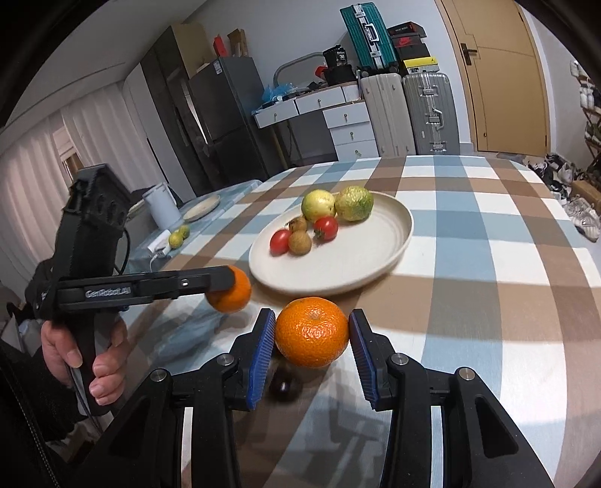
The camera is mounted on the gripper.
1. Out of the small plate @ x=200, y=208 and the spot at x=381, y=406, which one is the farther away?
Farther: the small plate @ x=200, y=208
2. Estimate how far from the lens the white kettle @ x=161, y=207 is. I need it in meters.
That's 1.031 m.
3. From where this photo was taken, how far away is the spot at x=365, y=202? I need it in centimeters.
Roughly 30.0 cm.
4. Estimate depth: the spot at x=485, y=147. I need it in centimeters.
It's 166.1 cm away.
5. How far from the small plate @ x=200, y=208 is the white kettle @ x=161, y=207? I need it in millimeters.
My estimate is 286 mm.
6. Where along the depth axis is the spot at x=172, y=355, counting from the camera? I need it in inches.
Maybe 9.1 in.
